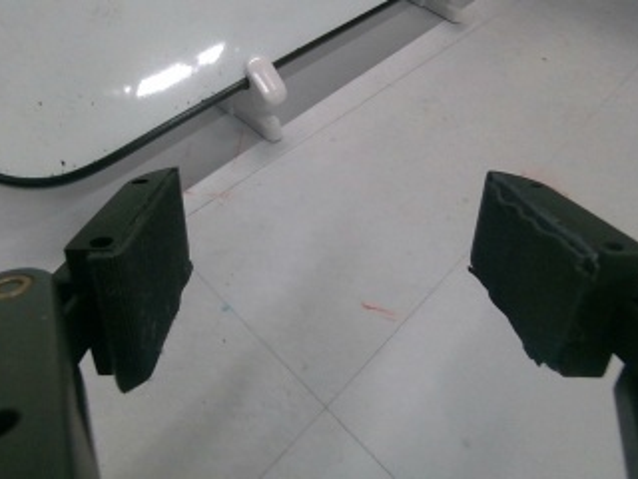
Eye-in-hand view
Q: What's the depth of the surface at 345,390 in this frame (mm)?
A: About 150 mm
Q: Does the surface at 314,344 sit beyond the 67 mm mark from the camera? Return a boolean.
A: True
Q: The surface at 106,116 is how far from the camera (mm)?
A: About 153 mm
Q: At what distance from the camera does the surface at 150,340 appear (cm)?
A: About 8.6 cm
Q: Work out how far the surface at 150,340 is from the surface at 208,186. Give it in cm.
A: About 11.5 cm
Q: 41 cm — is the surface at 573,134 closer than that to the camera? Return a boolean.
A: True
